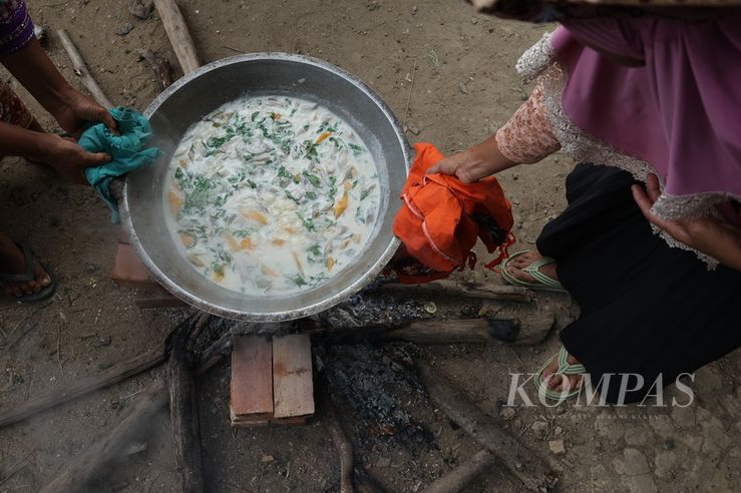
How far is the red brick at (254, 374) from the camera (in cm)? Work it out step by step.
Edges: (251, 335), (251, 424)
True span ≈ 33.4 cm
Apparent span = 424 - 335 = 89 px
Focal length ≈ 640 px
Depth = focal length · true span / apparent span = 640 · 33.4 / 89 = 240.2 cm
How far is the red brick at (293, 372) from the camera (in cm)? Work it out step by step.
Edges: (292, 334), (294, 419)
True span ≈ 32.2 cm
Apparent span = √((294 - 292)² + (419 - 334)²) = 85 px
Depth = focal length · true span / apparent span = 640 · 32.2 / 85 = 242.4 cm
